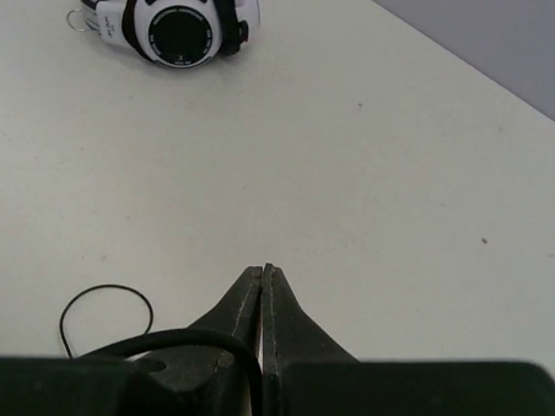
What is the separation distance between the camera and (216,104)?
1.780 ft

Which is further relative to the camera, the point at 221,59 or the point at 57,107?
the point at 221,59

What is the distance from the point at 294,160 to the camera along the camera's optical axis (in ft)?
1.70

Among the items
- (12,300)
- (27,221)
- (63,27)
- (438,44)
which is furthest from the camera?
(438,44)

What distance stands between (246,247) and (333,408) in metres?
0.43

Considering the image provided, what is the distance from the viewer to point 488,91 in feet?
2.00

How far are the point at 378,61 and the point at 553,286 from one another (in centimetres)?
33.2

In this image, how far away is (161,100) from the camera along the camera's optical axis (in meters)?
0.54

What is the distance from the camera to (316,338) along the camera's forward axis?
0.293 feet

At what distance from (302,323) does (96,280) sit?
1.214 feet

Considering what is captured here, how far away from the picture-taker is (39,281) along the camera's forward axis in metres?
0.42

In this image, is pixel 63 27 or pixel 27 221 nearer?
pixel 27 221

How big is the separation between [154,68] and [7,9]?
195 millimetres

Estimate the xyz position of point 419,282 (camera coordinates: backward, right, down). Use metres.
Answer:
(-0.463, 0.138, 0.073)

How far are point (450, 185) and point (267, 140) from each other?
0.678 feet

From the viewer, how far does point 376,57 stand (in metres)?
0.61

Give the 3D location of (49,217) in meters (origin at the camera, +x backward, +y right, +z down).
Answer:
(-0.449, -0.213, 0.009)

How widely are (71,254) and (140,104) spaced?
0.607 ft

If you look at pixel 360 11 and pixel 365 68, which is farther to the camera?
pixel 360 11

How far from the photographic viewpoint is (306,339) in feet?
0.29

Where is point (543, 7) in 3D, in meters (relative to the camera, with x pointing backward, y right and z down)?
(-0.529, 0.293, -0.221)

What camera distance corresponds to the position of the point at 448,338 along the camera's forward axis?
0.44 m

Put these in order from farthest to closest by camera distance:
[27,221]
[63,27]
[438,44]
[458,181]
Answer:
[438,44], [63,27], [458,181], [27,221]
